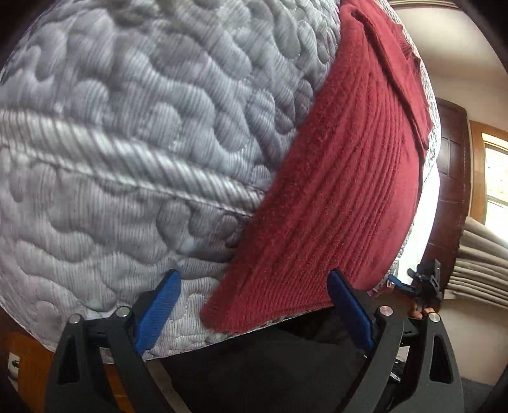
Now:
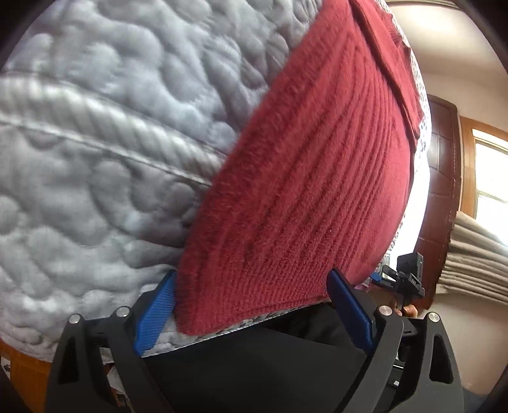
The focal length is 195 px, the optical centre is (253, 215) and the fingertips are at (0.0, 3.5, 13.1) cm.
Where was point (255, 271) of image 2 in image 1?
[280, 280]
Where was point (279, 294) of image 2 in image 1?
[297, 298]
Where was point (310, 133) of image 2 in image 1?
[329, 168]
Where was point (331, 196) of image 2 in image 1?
[344, 216]
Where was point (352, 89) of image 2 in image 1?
[366, 120]
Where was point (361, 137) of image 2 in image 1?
[372, 161]
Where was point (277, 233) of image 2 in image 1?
[298, 249]
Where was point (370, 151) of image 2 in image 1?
[380, 171]
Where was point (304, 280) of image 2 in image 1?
[319, 286]
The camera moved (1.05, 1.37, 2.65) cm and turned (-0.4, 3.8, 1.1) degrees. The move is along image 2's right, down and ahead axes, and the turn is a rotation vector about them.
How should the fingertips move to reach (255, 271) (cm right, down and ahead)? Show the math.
Same point in image 1: (280, 280)
Lens distortion: too large to triangulate
Estimated depth ≈ 13.5 cm
Right of the camera = (x - centre x) * depth / focal length = (255 - 253) * 13.5 / 195 = 0.1 cm
Down from the camera = (y - centre y) * depth / focal length = (271 - 215) * 13.5 / 195 = 3.9 cm
From the fingertips = (right, down, depth) - fingertips = (0.1, 3.9, 13.5) - (0.0, 3.5, 13.1) = (0.1, 0.4, 0.4) cm
Would the fingertips close on that exact spot? yes
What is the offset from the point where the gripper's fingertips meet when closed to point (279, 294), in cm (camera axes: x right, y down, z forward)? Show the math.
Same point in image 1: (297, 298)
Lens distortion: small
Without the rotation = (297, 298) rotated by (0.4, -3.8, -1.1) degrees = (285, 295)
Disparity in x = 285 - 279 = 6 px, too small to triangulate
Estimated depth ≈ 16.4 cm
Right of the camera ≈ 2.4 cm
Down from the camera ≈ 7.1 cm
From the fingertips = (right, down, depth) - fingertips = (2.4, 7.1, 16.4) - (0.0, 3.5, 13.1) = (2.4, 3.6, 3.3) cm
Would the fingertips close on that exact spot? no
